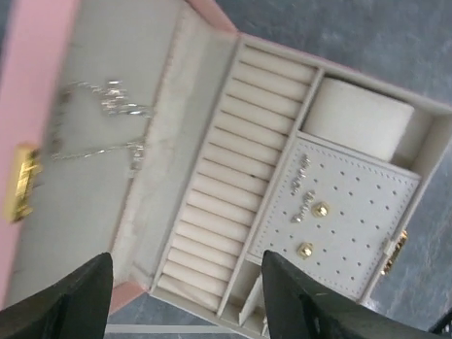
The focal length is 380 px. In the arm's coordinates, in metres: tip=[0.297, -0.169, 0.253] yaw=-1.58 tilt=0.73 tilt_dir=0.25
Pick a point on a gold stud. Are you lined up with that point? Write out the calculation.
Gold stud: pixel (304, 251)
Where the gripper would land if it went straight down: (235, 198)
Gap right in the image ≈ 0.056 m
Gap up in the image ≈ -0.039 m
Image right, in the arm's axes = (cos(yaw), sin(yaw)) = (cos(-1.58), sin(-1.58)) = (-0.009, -1.000)
Image up, in the arm's axes = (-sin(yaw), cos(yaw)) = (1.000, -0.009)
Move = gap right * image right + gap up * image up = 0.056 * (-0.009, -1.000) + (-0.039) * (1.000, -0.009) = (-0.040, -0.056) m
New position = tip + move = (0.297, -0.169) + (-0.040, -0.056) = (0.257, -0.225) m
Distance to move = sqrt((-0.040)^2 + (-0.056)^2) = 0.069 m
Lined up (within 0.02 m)? 0.069 >= 0.02, so no
